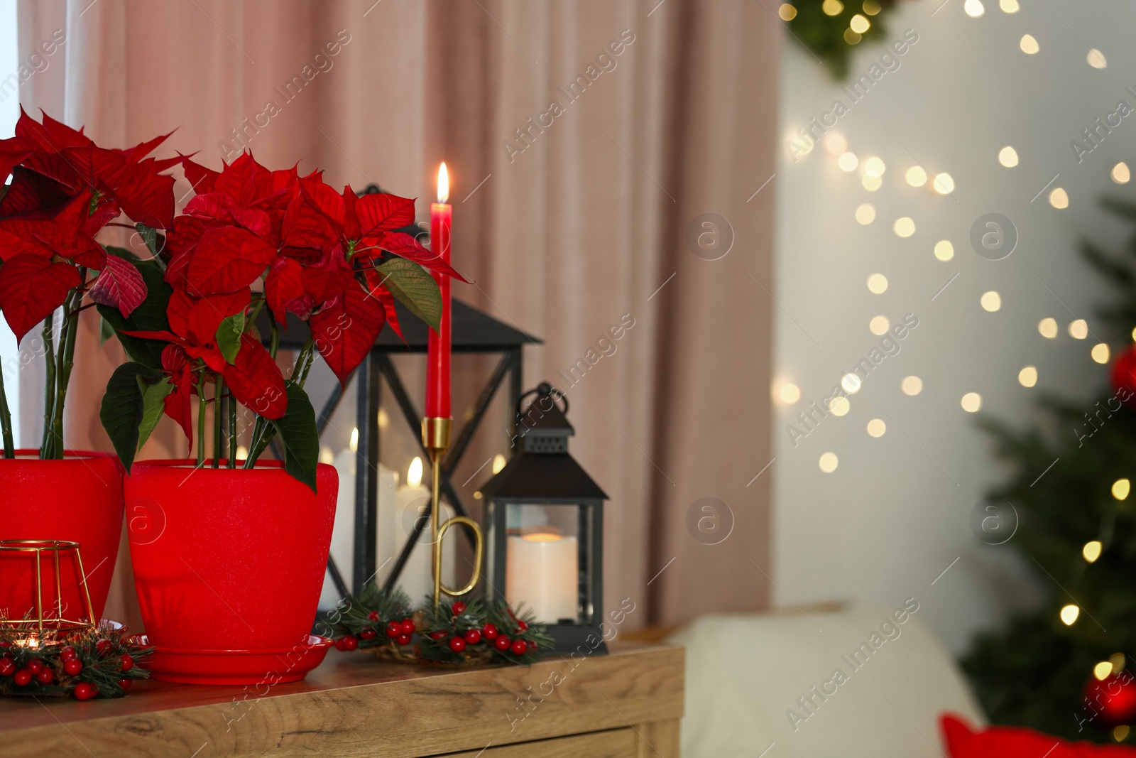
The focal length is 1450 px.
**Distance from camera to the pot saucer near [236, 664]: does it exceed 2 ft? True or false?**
True

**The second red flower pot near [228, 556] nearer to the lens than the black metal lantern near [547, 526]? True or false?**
True

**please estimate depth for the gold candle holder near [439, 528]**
About 4.1 ft

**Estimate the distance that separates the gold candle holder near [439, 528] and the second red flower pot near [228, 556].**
About 0.7 ft

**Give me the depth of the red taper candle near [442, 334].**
About 4.1 ft

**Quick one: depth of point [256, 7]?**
About 4.9 ft

